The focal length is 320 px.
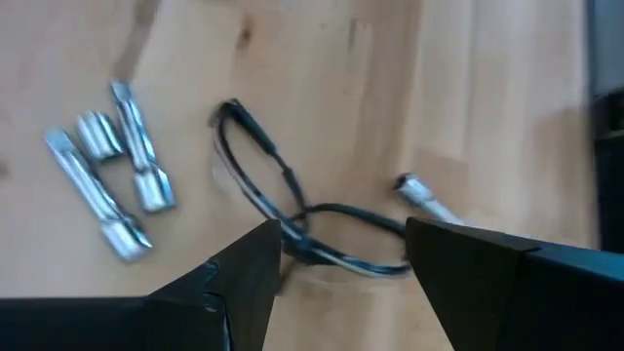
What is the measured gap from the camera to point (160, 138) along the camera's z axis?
0.546 feet

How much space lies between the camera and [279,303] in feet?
0.56

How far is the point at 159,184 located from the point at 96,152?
0.03 metres

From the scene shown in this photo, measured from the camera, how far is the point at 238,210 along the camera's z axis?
173 millimetres

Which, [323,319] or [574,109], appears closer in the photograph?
[323,319]

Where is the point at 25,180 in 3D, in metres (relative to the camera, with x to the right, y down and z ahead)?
(-0.133, 0.001, 0.144)

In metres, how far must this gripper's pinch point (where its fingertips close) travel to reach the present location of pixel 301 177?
0.08

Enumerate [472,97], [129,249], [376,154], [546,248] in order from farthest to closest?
[472,97], [376,154], [129,249], [546,248]

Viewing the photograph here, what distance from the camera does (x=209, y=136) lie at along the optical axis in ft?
0.57

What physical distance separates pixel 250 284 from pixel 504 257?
55mm

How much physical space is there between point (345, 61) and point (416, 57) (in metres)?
0.06

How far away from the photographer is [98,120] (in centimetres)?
14.8

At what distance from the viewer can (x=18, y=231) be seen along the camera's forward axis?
140 millimetres

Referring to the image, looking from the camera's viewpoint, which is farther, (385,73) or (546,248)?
(385,73)

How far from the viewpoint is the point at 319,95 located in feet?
0.67

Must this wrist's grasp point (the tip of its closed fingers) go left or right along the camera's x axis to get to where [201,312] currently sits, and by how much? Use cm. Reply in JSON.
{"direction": "left", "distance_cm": 2.8}

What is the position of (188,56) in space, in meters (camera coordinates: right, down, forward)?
(-0.072, -0.070, 0.180)

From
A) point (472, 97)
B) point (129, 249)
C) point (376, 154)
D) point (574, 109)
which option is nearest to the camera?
point (129, 249)

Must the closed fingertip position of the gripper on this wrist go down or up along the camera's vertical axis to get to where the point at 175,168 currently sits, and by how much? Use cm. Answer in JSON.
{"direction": "up", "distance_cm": 2.5}

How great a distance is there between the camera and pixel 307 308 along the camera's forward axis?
0.577 ft

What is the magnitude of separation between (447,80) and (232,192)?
0.18m

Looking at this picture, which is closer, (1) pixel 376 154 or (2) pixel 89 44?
(2) pixel 89 44

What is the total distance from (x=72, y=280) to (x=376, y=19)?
0.795 ft

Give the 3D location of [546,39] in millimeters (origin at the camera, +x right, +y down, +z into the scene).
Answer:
(217, -130, 293)

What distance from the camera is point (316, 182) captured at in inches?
7.55

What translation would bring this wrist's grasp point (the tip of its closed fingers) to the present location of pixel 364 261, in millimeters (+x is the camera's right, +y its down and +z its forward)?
(20, 31, 81)

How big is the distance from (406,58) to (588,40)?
227 millimetres
